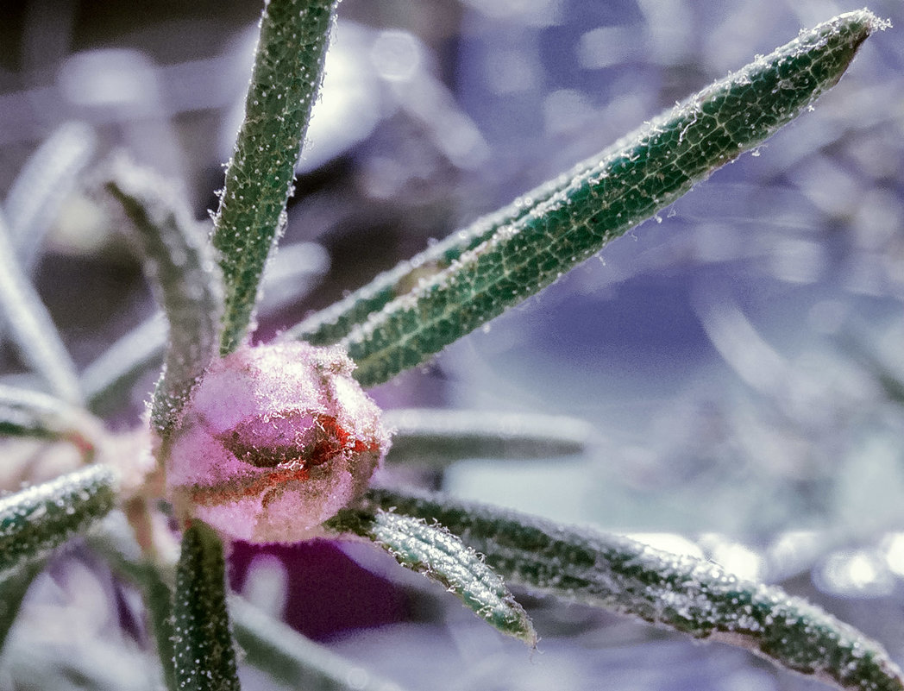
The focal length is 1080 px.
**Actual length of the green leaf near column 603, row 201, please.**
0.019 metres.

